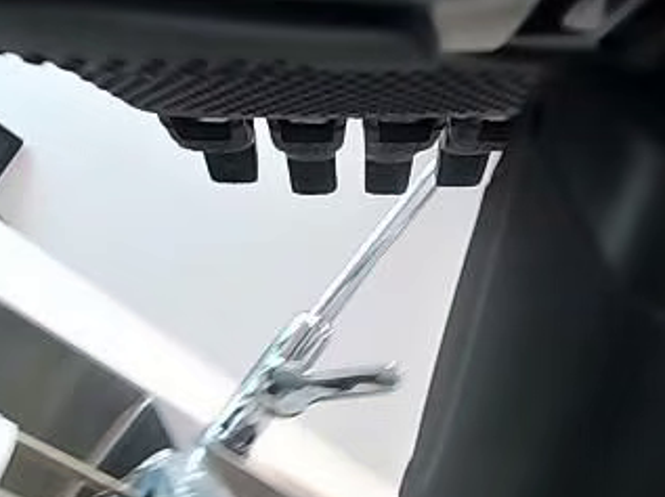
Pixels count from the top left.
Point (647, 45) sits 5 cm from the camera.
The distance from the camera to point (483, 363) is 6 cm.
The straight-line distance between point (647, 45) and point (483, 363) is 3 cm.
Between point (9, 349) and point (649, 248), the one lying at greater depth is point (9, 349).
